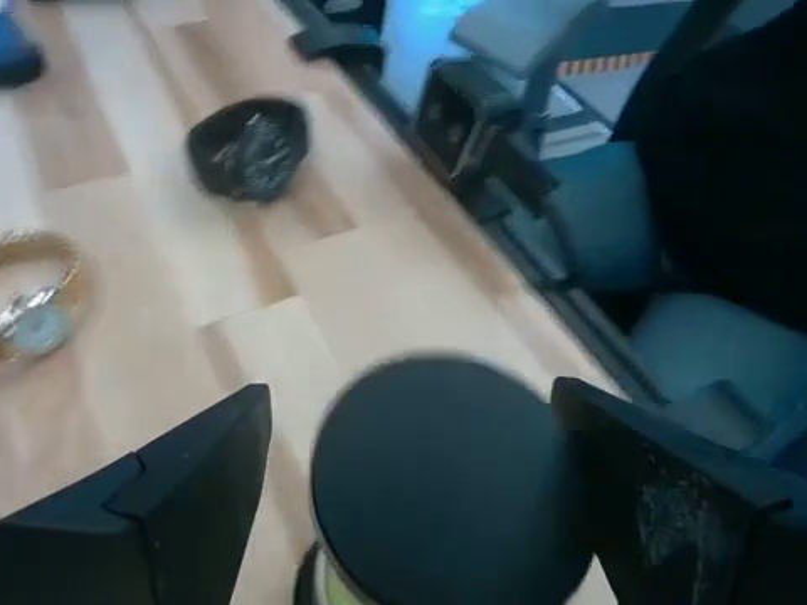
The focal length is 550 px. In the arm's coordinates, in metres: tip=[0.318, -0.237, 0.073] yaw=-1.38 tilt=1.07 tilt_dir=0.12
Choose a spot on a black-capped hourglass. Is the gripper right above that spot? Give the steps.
Black-capped hourglass: pixel (439, 489)
Spot straight below the gripper: (416, 402)
Gap right in the picture ≈ -0.001 m
Gap up in the picture ≈ -0.024 m
Picture right, in the arm's axes = (cos(yaw), sin(yaw)) = (cos(-1.38), sin(-1.38)) = (0.190, -0.982)
Picture up, in the arm's axes = (-sin(yaw), cos(yaw)) = (0.982, 0.190)
Move = gap right × picture right + gap up × picture up = -0.001 × (0.190, -0.982) + (-0.024) × (0.982, 0.190) = (-0.024, -0.004) m
Target = tip + move = (0.318, -0.237) + (-0.024, -0.004) = (0.294, -0.241) m
Length of the move = √((-0.024)² + (-0.004)²) = 0.024 m
Lined up (within 0.02 m)? 0.024 ≥ 0.02, so no
